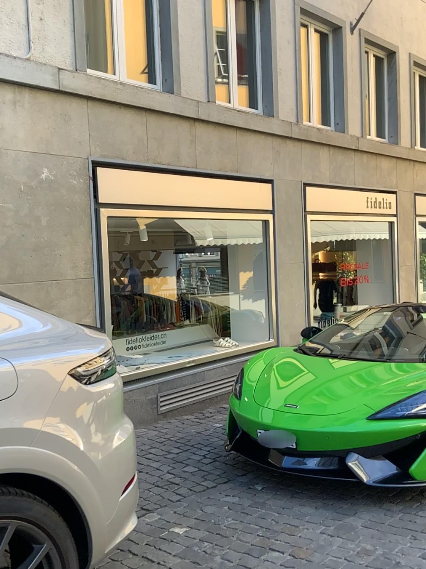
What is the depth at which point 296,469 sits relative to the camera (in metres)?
4.27

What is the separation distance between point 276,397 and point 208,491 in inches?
29.9

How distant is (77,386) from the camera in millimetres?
2319

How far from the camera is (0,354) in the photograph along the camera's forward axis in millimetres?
2124

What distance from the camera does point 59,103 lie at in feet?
15.8

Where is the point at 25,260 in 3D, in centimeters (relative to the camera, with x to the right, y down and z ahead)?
(-145, -18, 473)

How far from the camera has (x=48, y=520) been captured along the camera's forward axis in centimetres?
209

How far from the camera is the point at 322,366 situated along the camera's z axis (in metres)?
4.56

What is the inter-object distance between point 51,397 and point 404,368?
2.82 m

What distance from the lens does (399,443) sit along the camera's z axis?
375cm

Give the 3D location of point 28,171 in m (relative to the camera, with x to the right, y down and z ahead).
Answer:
(-1.43, -0.87, 4.72)

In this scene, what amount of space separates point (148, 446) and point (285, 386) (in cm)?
133

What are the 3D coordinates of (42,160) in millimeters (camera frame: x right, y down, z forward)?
(-1337, -972, 4788)

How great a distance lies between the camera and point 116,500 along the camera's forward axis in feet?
8.08

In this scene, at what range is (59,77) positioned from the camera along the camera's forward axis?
15.5 feet

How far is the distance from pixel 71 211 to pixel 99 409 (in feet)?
9.48

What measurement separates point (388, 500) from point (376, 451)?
291 mm
